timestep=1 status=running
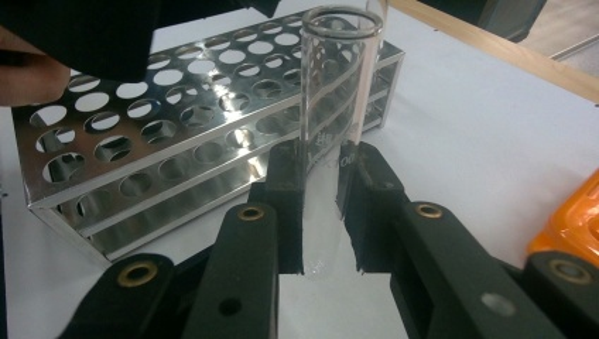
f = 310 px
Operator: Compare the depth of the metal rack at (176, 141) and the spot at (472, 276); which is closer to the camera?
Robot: the spot at (472, 276)
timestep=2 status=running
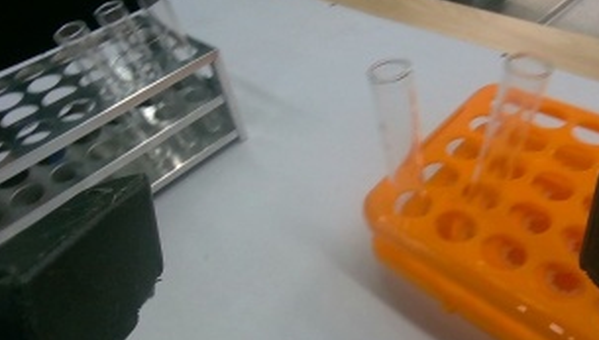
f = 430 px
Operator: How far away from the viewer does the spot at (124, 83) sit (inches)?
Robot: 10.3 inches
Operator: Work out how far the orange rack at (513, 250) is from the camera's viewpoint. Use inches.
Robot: 6.5 inches
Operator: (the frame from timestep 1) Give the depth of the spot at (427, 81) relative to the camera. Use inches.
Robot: 13.0 inches
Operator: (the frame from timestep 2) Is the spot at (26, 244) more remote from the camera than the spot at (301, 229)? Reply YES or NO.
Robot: NO
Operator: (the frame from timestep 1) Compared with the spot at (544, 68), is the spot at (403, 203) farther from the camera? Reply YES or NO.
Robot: NO
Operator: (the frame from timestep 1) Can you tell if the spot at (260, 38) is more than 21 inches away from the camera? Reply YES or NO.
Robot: NO
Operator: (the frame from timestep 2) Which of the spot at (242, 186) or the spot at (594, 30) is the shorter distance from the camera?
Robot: the spot at (242, 186)
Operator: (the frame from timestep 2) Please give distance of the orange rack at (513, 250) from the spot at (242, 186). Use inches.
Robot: 7.0 inches
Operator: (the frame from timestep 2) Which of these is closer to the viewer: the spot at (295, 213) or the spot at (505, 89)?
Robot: the spot at (505, 89)
